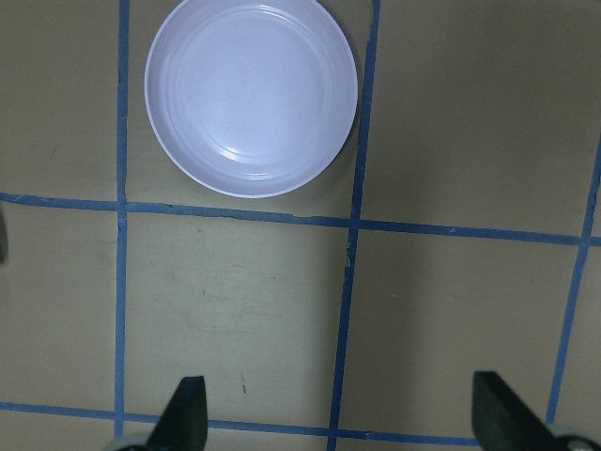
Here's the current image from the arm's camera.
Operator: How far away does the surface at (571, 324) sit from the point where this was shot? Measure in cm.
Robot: 47 cm
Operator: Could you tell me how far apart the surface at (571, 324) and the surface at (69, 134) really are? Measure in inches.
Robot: 22 in
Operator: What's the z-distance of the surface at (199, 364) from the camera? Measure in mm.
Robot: 484 mm
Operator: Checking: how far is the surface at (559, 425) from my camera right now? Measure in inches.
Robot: 19 in
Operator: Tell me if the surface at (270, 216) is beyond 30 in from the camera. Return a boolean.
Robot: False
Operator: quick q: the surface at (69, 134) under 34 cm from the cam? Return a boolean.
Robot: False
